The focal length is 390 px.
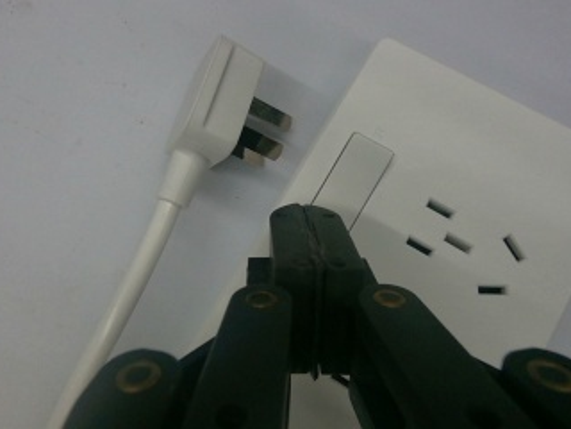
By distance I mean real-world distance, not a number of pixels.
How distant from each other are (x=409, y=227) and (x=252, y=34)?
97 millimetres

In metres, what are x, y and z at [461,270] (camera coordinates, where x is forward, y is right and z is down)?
(0.113, 0.050, 0.016)

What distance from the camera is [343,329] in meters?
0.077

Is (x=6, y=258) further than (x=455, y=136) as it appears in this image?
Yes

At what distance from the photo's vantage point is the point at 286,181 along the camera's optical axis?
0.143 m

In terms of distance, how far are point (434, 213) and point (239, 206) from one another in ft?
0.216

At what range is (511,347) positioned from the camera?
0.109 metres

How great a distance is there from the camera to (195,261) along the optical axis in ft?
0.457

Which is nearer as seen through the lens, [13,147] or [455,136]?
[455,136]

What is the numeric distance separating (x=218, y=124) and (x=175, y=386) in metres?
0.076

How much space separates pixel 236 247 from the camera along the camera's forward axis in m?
0.140

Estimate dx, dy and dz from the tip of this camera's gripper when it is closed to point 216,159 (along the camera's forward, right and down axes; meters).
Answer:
(0.008, -0.025, -0.023)

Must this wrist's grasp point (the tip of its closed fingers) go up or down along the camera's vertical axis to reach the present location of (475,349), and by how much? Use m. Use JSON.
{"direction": "down", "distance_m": 0.031}

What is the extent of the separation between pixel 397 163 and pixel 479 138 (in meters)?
0.026

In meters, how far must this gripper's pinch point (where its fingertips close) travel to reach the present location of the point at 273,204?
0.032

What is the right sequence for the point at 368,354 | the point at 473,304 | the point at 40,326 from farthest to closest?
the point at 40,326
the point at 473,304
the point at 368,354

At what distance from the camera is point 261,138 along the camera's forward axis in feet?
0.415

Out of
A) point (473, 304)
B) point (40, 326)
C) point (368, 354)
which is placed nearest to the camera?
point (368, 354)

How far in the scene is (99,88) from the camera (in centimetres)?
15.1

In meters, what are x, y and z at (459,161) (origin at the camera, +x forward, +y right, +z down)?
(0.117, 0.051, -0.016)

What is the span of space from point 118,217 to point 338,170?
0.083 meters

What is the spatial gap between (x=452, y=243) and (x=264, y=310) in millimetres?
69

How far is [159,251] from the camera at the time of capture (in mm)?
117

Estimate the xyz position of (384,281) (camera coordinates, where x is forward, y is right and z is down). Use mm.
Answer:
(112, 28, 19)

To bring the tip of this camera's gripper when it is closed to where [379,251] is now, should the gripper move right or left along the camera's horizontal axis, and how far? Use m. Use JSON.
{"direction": "right", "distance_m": 0.024}

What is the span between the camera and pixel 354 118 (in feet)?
0.394

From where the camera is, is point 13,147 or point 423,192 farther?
point 13,147
